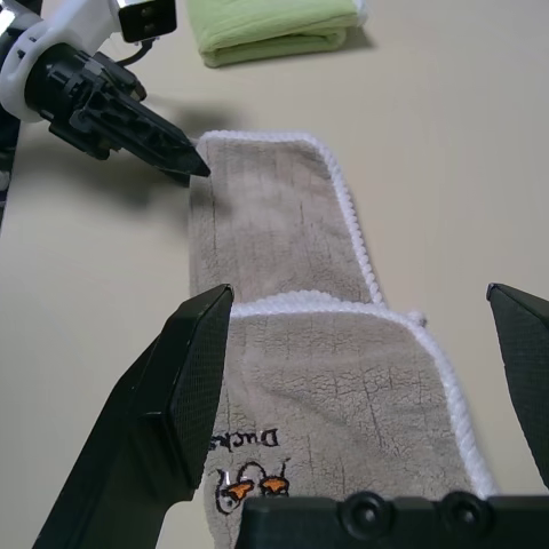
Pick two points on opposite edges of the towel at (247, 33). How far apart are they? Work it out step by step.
Real size ≈ 14.2 cm
Endpoints: (193, 33), (345, 33)
Apparent size = 345 - 193 = 152 px
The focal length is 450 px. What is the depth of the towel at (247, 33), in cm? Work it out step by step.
Distance = focal length * real size / apparent size = 450 * 14.2 / 152 = 42.0 cm
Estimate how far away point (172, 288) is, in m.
0.30
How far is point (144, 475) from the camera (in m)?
0.08
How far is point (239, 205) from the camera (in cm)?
33.1
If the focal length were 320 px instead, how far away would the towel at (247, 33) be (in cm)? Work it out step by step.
Distance = focal length * real size / apparent size = 320 * 14.2 / 152 = 29.9 cm
